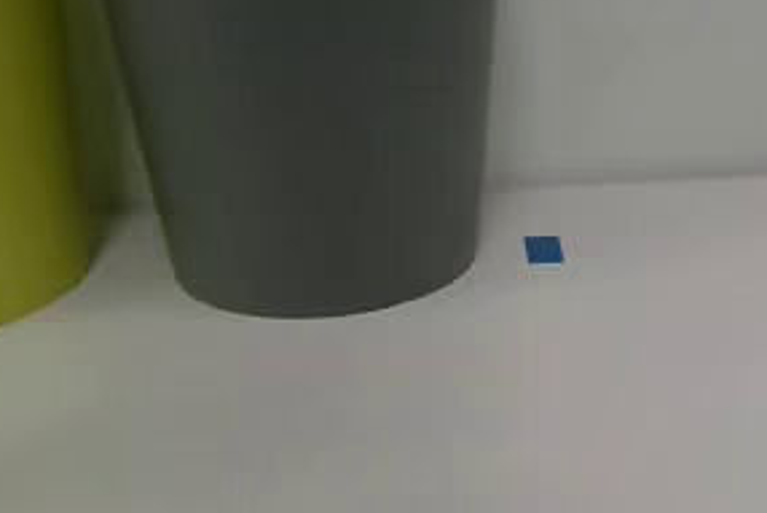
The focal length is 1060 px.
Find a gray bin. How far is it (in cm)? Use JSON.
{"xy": [304, 14], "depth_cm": 42.2}
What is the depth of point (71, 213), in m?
0.523
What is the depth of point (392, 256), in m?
0.490
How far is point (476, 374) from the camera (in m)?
0.438
